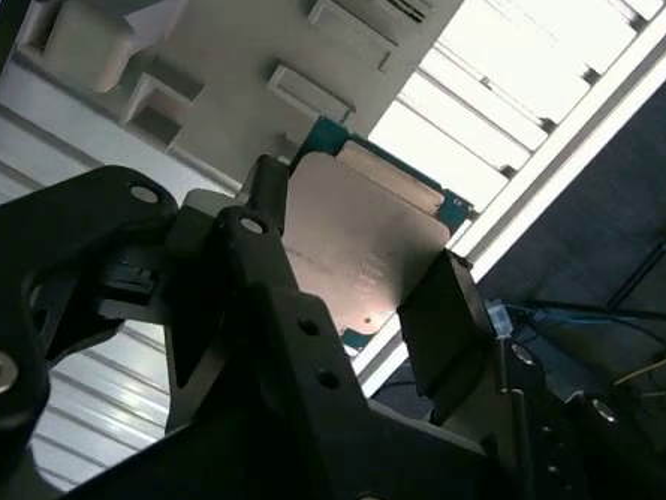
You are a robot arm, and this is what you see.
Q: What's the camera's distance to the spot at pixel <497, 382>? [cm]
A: It's 10.8 cm away.
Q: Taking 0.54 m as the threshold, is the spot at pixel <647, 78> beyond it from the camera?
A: no
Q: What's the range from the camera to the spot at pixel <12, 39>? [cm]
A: About 35.7 cm.
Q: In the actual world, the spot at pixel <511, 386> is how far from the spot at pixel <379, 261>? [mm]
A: My estimate is 54 mm.
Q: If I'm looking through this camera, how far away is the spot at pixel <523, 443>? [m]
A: The depth is 0.088 m.
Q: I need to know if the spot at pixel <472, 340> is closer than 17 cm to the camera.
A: yes
